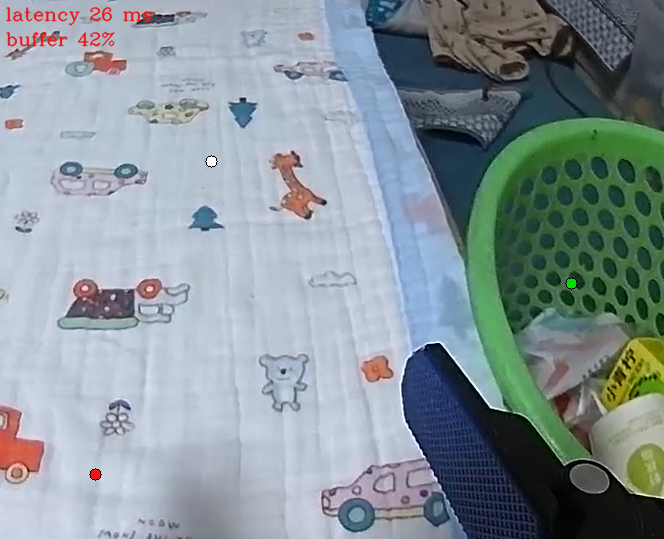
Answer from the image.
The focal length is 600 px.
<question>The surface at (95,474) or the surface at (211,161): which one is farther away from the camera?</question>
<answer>surface at (211,161)</answer>
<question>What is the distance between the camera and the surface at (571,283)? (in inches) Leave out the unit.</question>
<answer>17.5</answer>
